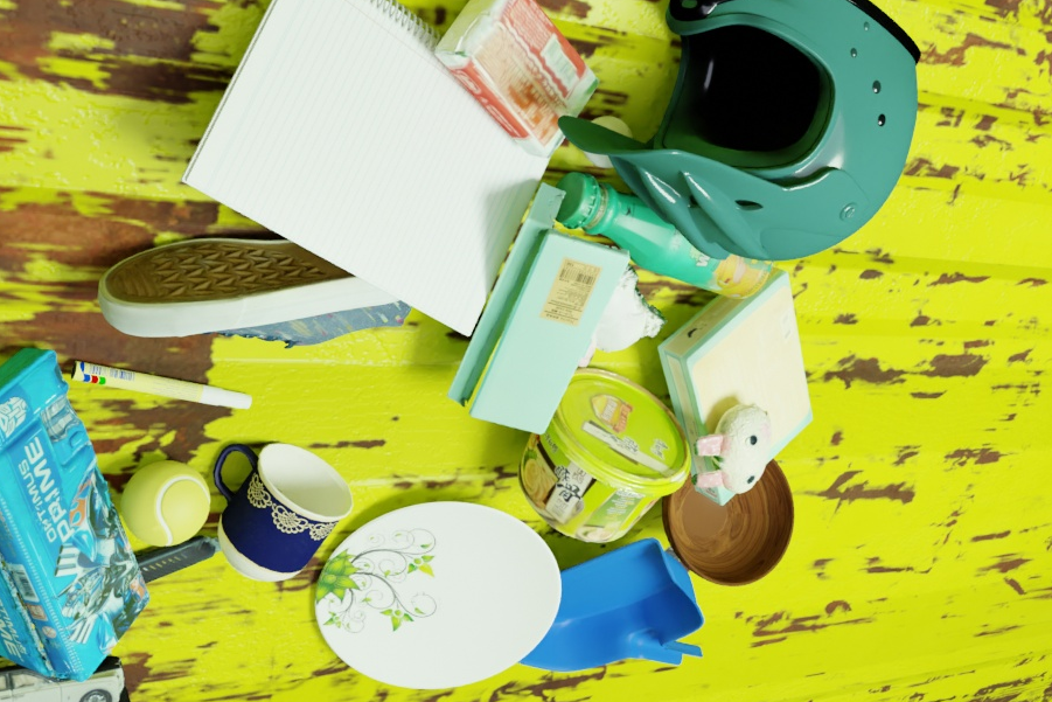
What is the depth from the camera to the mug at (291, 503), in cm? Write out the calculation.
Edges: (222, 512), (351, 512)
Real span parallel to the image plane ≈ 10.5 cm
Span in the image = 351 - 222 = 129 px
Focal length ≈ 1070 px
Distance = focal length * real span / span in the image = 1070 * 10.5 / 129 = 87.1 cm
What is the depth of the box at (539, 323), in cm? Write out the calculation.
Edges: (562, 192), (464, 407)
Real span parallel to the image plane ≈ 18.5 cm
Span in the image = sqrt((562 - 464)^2 + (407 - 192)^2) = 236 px
Distance = focal length * real span / span in the image = 1070 * 18.5 / 236 = 83.9 cm
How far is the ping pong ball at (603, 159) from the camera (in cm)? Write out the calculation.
Edges: (620, 118), (591, 165)
Real span parallel to the image plane ≈ 4.3 cm
Span in the image = sqrt((620 - 591)^2 + (165 - 118)^2) = 55 px
Distance = focal length * real span / span in the image = 1070 * 4.3 / 55 = 83.7 cm
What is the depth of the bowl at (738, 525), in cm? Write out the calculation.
Edges: (666, 536), (793, 505)
Real span parallel to the image plane ≈ 13.5 cm
Span in the image = sqrt((793 - 666)^2 + (536 - 505)^2) = 131 px
Distance = focal length * real span / span in the image = 1070 * 13.5 / 131 = 110.3 cm
